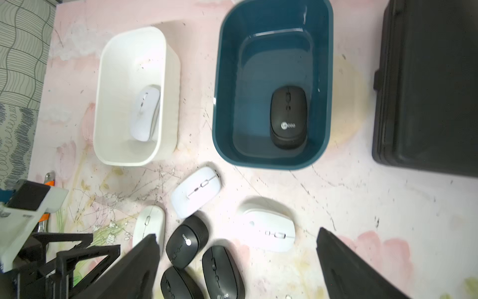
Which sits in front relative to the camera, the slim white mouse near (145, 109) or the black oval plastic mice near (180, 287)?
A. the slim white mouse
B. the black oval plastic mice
B. the black oval plastic mice
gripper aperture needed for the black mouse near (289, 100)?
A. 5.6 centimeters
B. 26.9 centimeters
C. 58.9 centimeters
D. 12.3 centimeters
A. 5.6 centimeters
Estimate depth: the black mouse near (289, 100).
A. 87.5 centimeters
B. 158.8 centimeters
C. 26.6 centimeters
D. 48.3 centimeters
C. 26.6 centimeters
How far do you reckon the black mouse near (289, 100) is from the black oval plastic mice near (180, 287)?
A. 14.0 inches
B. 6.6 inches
A. 14.0 inches
